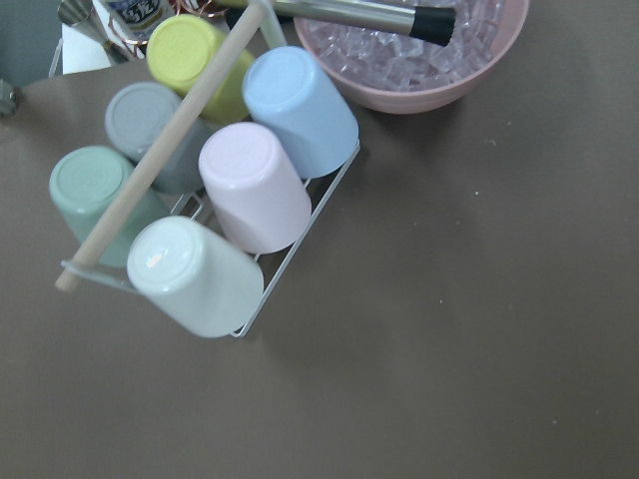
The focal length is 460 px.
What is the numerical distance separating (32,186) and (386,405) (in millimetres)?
444

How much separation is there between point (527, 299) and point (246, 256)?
251mm

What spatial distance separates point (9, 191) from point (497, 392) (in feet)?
1.79

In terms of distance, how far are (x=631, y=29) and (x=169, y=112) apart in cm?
45.1

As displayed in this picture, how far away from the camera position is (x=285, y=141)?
1.103ft

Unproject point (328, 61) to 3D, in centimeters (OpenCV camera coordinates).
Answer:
(0.8, -16.7, 42.8)

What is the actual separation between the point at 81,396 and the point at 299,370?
216mm

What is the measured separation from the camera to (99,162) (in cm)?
32.4

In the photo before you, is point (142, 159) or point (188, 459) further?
point (188, 459)

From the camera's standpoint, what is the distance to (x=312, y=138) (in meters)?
0.34

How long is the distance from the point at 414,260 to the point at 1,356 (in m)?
0.43

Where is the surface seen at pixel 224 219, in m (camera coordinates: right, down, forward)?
(-0.069, -0.017, 0.335)

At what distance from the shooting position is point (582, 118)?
44.4cm

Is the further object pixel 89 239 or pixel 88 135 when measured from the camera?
pixel 88 135

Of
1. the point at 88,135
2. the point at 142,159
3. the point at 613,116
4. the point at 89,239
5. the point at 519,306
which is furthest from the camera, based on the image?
the point at 88,135

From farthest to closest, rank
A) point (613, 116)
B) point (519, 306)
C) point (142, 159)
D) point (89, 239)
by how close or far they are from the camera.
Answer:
1. point (613, 116)
2. point (519, 306)
3. point (142, 159)
4. point (89, 239)

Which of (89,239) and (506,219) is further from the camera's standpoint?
(506,219)

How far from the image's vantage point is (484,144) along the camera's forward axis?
1.482 feet

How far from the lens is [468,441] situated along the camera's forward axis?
1.289 feet

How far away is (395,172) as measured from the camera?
1.504 ft

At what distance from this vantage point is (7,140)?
535 mm

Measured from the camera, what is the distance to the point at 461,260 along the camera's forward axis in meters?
0.43

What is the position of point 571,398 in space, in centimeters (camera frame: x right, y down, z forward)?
(21.1, 13.2, 38.9)
